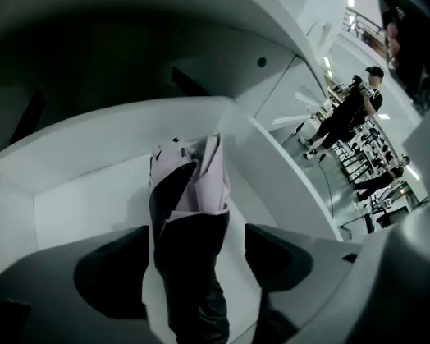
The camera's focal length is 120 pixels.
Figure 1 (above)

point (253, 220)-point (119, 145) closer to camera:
point (119, 145)
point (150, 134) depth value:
5.6 inches
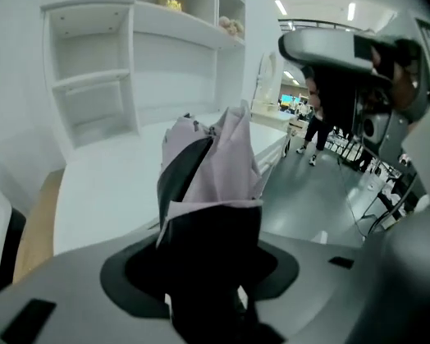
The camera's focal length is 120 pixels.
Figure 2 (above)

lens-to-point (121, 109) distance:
18.3 inches
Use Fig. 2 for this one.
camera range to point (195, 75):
26.9 inches
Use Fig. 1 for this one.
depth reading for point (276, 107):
7.9 inches
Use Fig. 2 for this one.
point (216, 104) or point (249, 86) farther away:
point (249, 86)
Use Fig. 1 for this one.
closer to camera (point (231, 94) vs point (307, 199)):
point (307, 199)
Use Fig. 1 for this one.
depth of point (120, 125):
4.2 inches
